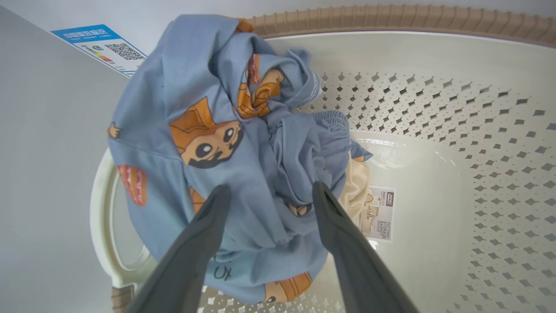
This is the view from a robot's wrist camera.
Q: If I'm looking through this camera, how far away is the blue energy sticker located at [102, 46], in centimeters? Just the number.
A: 17.0
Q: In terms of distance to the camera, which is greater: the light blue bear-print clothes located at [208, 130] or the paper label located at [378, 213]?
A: paper label
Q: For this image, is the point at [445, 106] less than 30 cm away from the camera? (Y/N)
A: Y
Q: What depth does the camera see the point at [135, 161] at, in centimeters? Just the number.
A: 9.8
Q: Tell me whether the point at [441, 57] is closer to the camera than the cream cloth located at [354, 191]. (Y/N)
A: Y
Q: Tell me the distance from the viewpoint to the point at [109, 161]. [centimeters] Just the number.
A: 11.0
